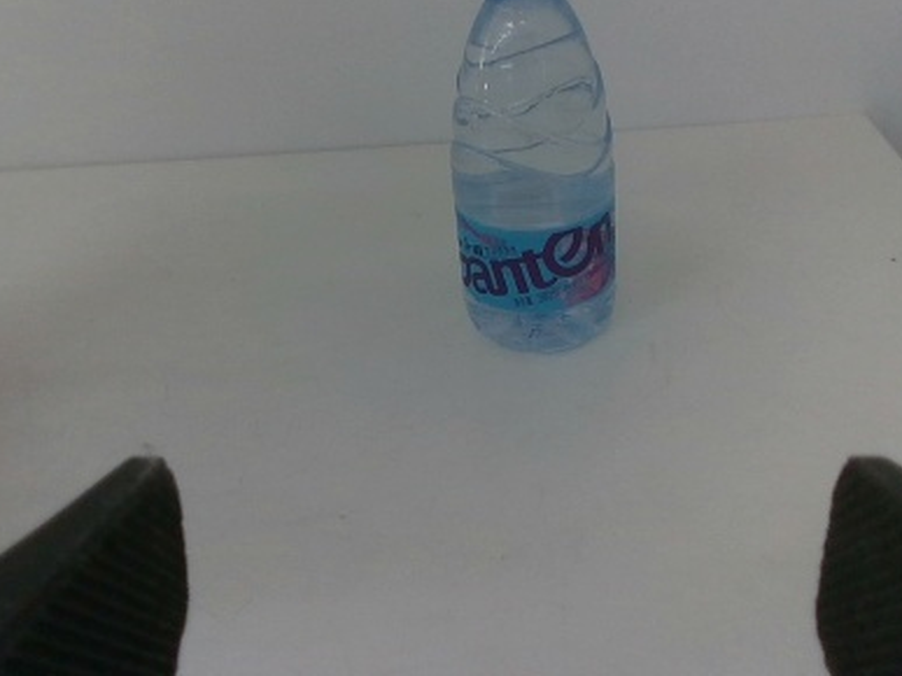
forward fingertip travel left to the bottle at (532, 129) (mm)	282
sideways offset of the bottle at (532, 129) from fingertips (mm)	right: 24
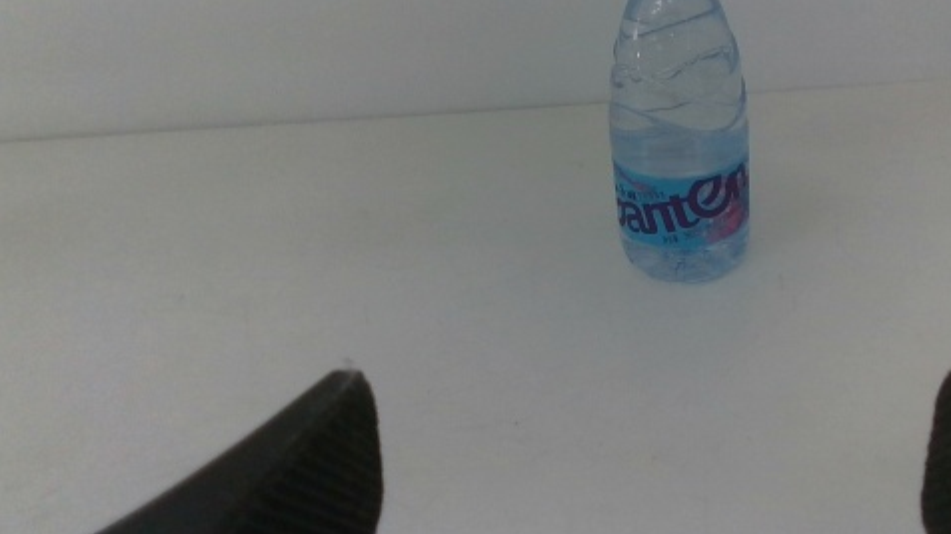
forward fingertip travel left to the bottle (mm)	282
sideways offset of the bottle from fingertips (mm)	right: 24
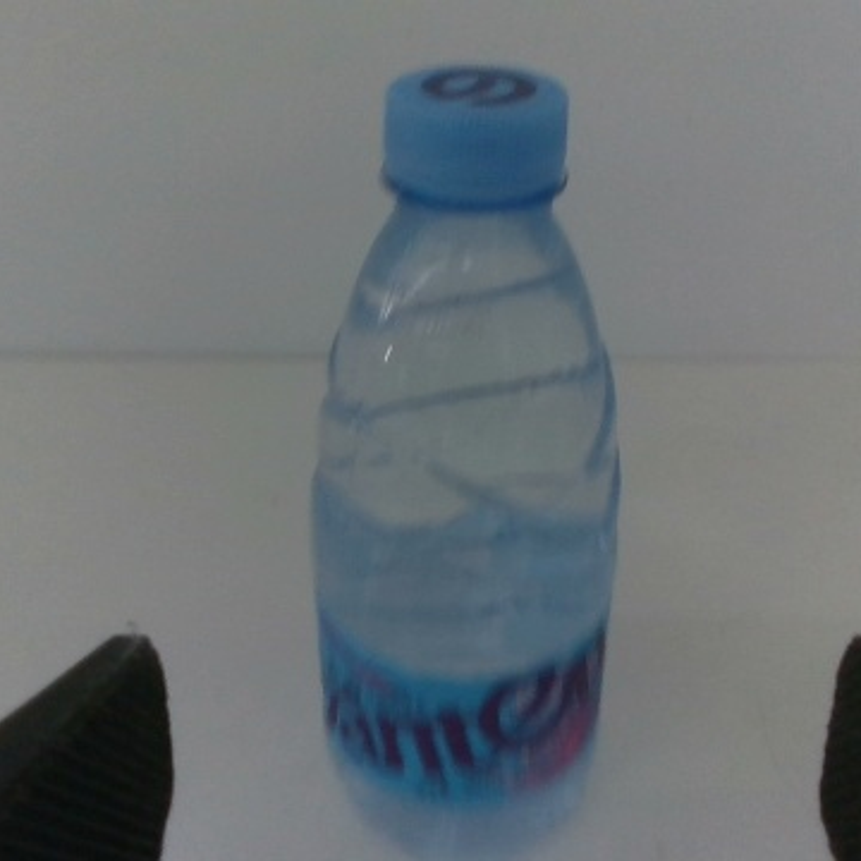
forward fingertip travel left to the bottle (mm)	80
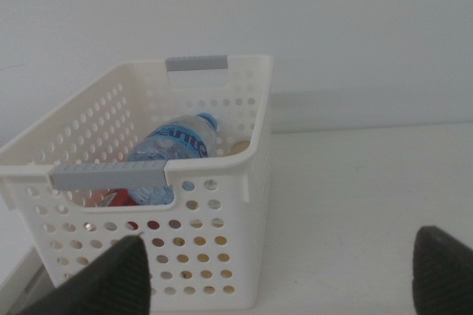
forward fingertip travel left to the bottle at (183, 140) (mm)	263
